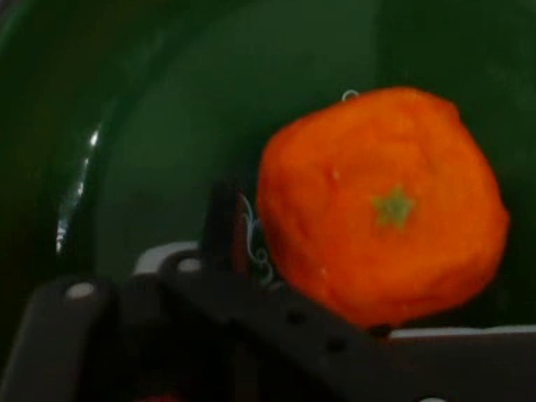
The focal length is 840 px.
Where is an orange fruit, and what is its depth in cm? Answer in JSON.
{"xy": [384, 215], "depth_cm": 18.5}
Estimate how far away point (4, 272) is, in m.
0.226
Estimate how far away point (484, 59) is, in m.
0.238
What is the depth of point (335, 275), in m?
0.187
